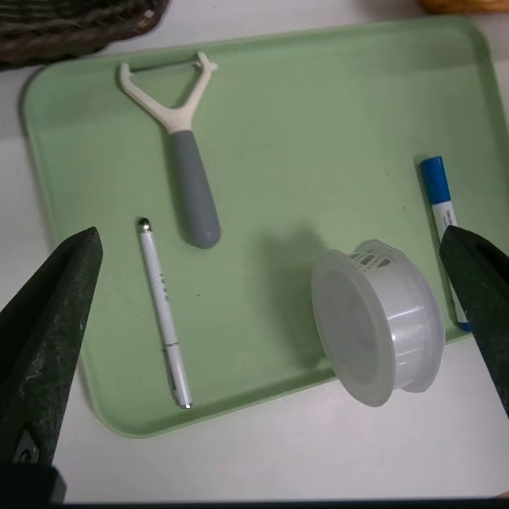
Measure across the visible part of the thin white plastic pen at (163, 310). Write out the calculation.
Real span ≈ 14.1 cm
Opposite edges: (143, 217), (184, 408)
Span in the image = sqrt((184 - 143)^2 + (408 - 217)^2) = 195 px
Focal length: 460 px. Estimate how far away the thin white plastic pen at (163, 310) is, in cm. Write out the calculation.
Depth = focal length * real span / span in the image = 460 * 14.1 / 195 = 33.3 cm
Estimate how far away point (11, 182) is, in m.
0.320
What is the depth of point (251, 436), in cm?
34.5
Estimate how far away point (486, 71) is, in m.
0.396
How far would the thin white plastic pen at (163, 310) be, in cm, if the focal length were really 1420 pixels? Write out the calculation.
Depth = focal length * real span / span in the image = 1420 * 14.1 / 195 = 102.7 cm
